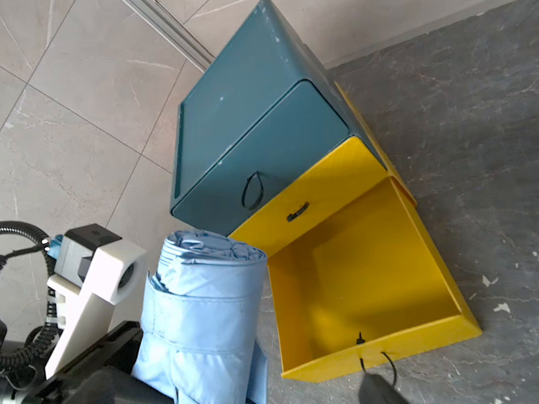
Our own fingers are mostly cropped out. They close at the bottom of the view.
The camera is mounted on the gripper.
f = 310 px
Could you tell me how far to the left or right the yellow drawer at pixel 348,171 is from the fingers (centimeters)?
About 10.7 centimeters to the right, I think.

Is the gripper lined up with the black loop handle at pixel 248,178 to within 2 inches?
yep

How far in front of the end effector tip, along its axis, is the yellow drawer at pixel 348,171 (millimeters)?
Roughly 231 millimeters ahead of the tips.

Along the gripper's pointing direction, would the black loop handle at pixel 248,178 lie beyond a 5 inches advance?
yep

